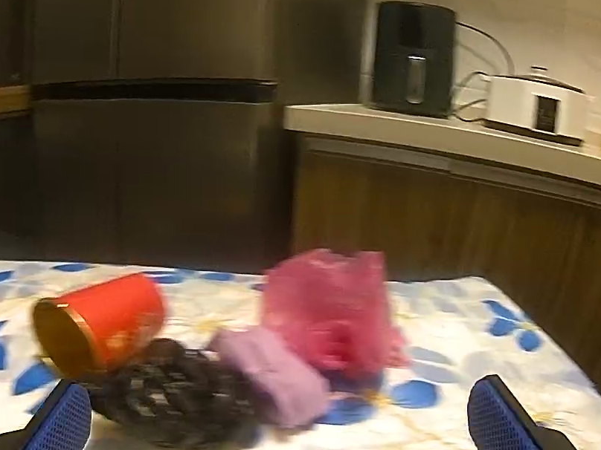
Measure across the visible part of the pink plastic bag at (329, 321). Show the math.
True size ~ 8.4 cm
Edges: (314, 250), (340, 373)
Size in pixels = sqrt((340 - 314)**2 + (373 - 250)**2) = 126 px
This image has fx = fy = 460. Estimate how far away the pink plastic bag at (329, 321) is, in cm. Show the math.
Depth = focal length * true size / size in pixels = 460 * 8.4 / 126 = 30.7 cm
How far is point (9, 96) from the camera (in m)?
1.039
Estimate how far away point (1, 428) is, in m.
0.232
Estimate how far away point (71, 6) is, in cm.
89.9
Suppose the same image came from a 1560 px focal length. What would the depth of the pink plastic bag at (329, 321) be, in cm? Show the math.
Depth = focal length * true size / size in pixels = 1560 * 8.4 / 126 = 104.0 cm
